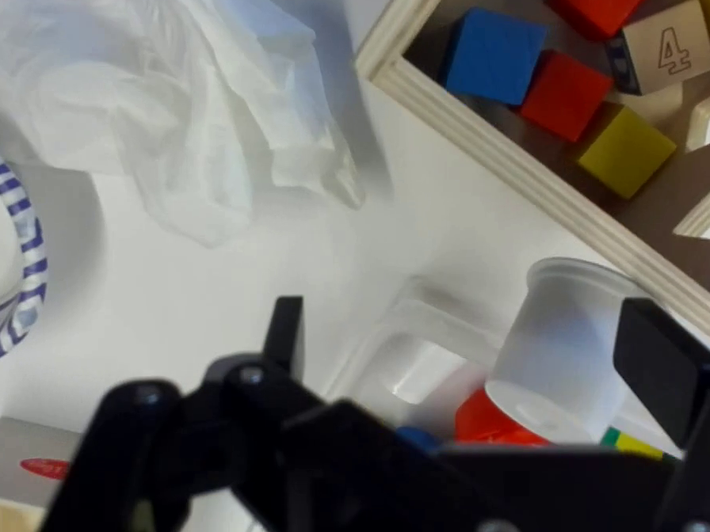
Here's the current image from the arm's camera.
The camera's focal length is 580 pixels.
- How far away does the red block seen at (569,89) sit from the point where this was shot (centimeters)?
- around 27.4 centimeters
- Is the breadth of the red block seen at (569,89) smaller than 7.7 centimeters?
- yes
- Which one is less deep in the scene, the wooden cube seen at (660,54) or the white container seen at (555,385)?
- the white container
